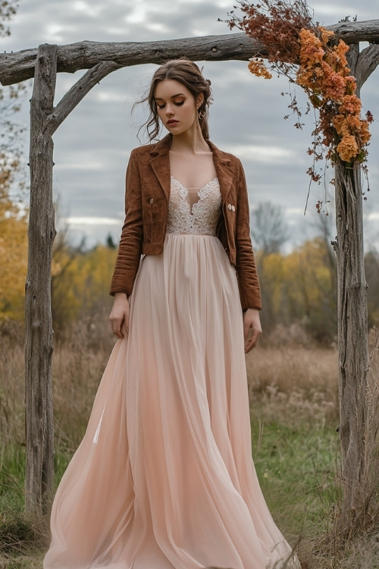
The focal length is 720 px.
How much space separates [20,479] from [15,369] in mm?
1423

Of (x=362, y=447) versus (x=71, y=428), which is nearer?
(x=362, y=447)

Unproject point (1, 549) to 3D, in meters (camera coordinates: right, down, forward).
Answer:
(-0.98, 1.38, 3.75)

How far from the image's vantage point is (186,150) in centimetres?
363

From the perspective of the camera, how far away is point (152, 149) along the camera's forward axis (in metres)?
3.59

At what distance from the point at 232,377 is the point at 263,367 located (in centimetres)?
472

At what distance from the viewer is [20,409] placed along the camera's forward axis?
5.80 meters

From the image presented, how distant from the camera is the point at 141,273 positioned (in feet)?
11.5

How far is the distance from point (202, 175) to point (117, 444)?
1375mm

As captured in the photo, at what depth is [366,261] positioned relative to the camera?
1523cm

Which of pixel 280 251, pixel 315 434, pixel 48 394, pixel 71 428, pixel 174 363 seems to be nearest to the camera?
pixel 174 363

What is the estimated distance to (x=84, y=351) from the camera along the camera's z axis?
6266mm

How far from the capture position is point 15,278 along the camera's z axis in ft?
35.3

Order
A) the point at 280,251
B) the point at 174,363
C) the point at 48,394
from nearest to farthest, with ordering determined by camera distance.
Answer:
the point at 174,363, the point at 48,394, the point at 280,251

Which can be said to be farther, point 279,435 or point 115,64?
point 279,435

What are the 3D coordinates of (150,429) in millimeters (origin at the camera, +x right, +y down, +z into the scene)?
(-183, 677, 3367)

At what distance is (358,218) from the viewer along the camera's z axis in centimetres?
395

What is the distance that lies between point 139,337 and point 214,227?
2.20ft

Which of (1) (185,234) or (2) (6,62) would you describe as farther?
(2) (6,62)

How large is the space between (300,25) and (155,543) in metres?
2.70

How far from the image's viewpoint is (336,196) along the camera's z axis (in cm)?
398

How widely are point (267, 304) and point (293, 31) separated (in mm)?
13169

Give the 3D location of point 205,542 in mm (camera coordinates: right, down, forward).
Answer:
(73, 1148, 3205)
